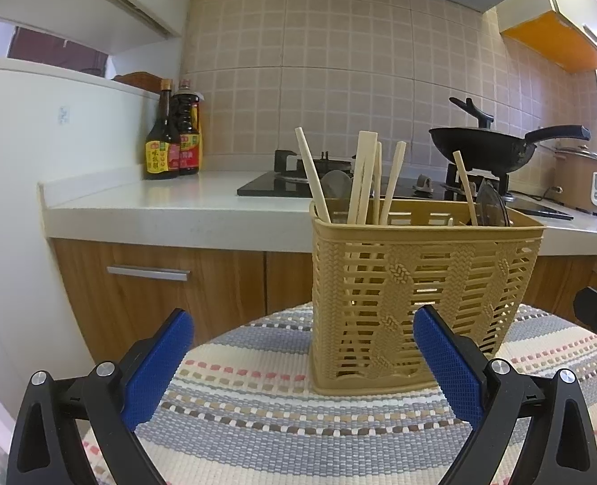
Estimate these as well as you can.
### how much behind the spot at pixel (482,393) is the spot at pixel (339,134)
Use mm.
The difference in camera distance, the spot at pixel (339,134) minus the spot at pixel (482,393), is 775 millimeters.

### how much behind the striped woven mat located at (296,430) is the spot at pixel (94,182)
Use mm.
The difference in camera distance, the spot at pixel (94,182) minus the striped woven mat located at (296,430), is 291 millimeters.

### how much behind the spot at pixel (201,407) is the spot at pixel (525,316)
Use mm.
The difference in camera distance, the spot at pixel (525,316) minus the spot at pixel (201,407), is 78 millimeters.

